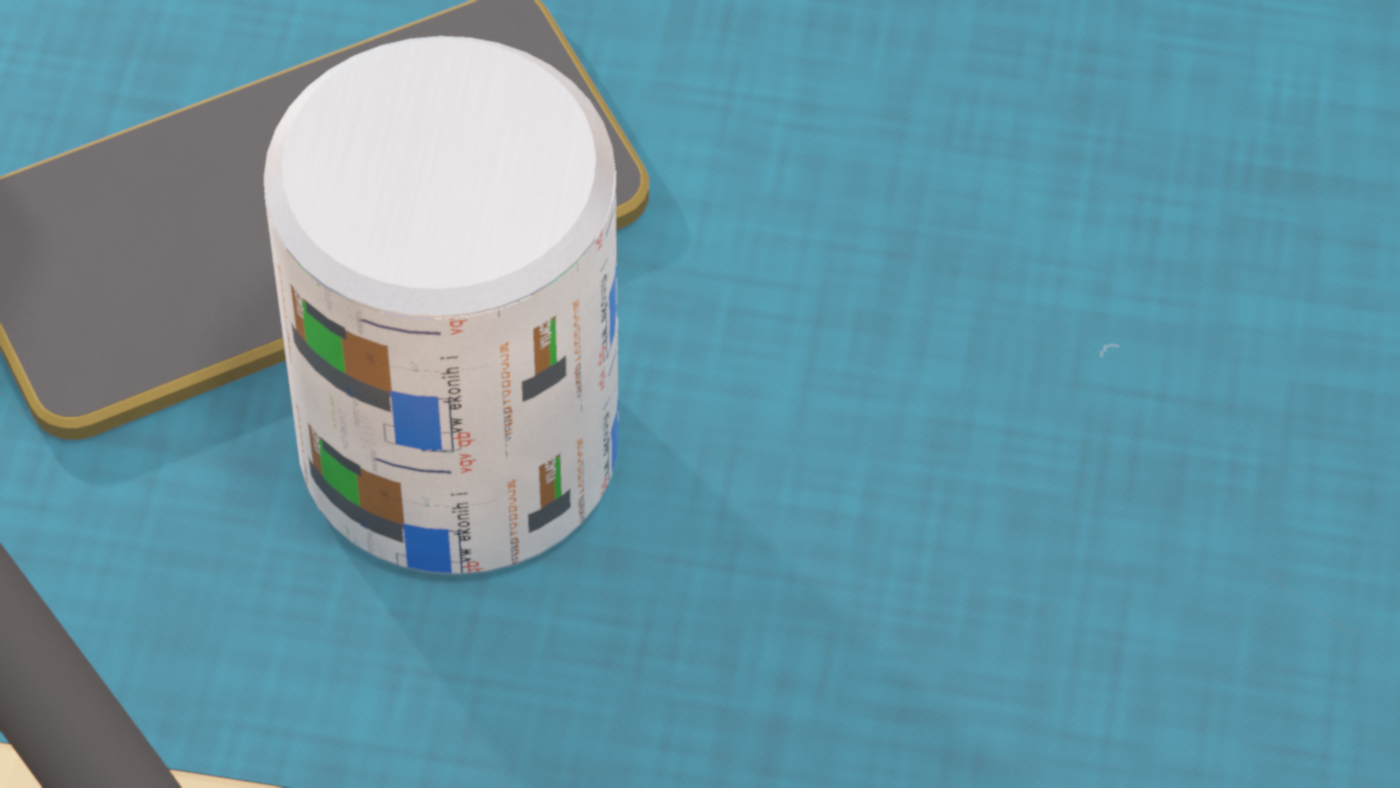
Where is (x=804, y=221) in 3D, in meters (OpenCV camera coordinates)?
(0.025, -0.042, 0.986)

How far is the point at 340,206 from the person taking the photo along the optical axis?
85.0 centimetres

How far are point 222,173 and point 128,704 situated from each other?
143 millimetres

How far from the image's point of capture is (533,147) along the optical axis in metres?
0.859

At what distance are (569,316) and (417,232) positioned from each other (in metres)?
0.038

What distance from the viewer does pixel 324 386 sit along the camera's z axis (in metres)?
0.879

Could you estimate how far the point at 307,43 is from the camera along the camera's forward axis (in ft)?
3.331

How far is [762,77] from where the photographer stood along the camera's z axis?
1011 millimetres

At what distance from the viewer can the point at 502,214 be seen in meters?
0.849

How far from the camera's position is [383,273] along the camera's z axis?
840mm

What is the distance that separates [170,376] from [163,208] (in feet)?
0.161

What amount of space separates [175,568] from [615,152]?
151mm

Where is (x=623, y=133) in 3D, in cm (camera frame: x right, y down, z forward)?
(-1.9, -6.3, 99.2)

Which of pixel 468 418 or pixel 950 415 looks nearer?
pixel 468 418

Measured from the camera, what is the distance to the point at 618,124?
993 mm

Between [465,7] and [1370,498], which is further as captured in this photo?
[465,7]

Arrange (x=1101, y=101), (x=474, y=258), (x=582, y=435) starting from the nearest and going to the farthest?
(x=474, y=258) < (x=582, y=435) < (x=1101, y=101)

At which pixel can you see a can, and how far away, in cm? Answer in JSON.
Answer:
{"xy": [448, 301], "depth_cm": 83.9}
